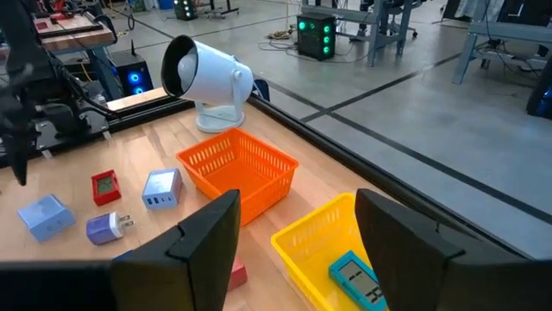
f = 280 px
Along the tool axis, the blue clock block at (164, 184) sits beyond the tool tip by 0.270 meters.
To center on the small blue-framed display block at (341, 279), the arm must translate right.
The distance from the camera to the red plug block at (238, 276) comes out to 0.294 meters.
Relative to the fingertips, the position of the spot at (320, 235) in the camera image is lower.
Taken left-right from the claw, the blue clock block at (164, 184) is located 0.173 meters to the left.
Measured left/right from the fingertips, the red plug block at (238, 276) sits 0.049 meters to the left.
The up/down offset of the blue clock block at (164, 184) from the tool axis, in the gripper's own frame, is 0.129 meters down.
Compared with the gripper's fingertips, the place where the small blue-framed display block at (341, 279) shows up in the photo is lower.
